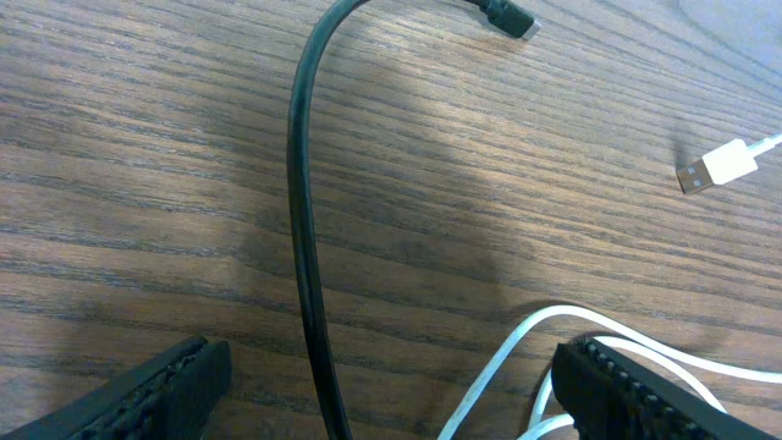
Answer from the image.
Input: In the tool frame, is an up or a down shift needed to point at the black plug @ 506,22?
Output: It's up in the gripper's frame.
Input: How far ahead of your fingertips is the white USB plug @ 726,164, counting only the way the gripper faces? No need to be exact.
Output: 9 cm forward.
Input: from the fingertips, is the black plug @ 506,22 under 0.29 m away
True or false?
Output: true
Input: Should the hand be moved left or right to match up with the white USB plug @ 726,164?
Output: Right, judging by the image.
